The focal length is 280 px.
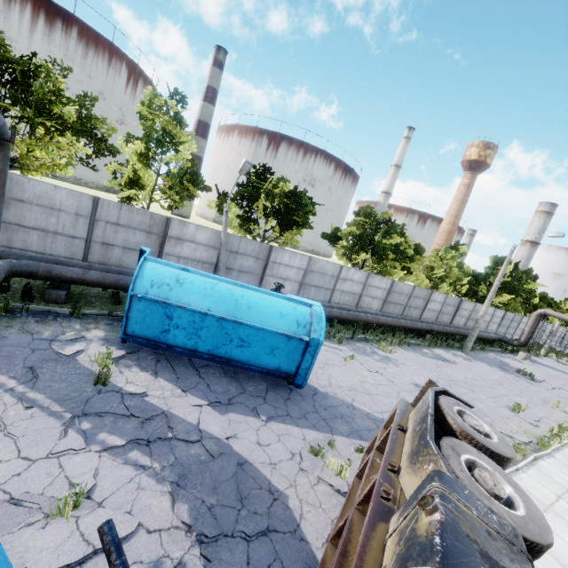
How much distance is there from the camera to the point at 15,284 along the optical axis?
10.3 metres

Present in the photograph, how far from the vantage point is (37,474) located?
4.49m

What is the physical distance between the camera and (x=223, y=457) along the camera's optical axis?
5.67m

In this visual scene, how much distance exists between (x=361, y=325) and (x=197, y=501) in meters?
16.2

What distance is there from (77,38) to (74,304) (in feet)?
244

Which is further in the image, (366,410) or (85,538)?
(366,410)

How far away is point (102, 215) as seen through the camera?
12078 millimetres

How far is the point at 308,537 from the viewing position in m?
4.87

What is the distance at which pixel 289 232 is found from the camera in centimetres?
2170

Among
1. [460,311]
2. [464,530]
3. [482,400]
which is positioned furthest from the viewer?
[460,311]

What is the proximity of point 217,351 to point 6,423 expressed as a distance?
447 cm

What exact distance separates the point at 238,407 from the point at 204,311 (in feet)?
8.94

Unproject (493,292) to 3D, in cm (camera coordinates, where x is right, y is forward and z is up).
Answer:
(1599, 2164, -64)

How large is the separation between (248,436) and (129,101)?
8564 cm

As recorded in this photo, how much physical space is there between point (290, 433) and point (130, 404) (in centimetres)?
388

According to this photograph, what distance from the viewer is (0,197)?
23.2 feet

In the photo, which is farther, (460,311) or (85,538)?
(460,311)

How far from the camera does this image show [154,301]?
7.77 meters

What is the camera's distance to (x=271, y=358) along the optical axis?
8523 mm

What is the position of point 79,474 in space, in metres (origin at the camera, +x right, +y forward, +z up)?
(-3.35, 4.65, -3.12)

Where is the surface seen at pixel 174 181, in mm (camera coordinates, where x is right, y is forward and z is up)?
(-6790, 17594, 6350)

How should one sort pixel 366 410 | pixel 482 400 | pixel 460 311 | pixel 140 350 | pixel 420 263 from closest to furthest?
pixel 140 350 < pixel 366 410 < pixel 482 400 < pixel 420 263 < pixel 460 311
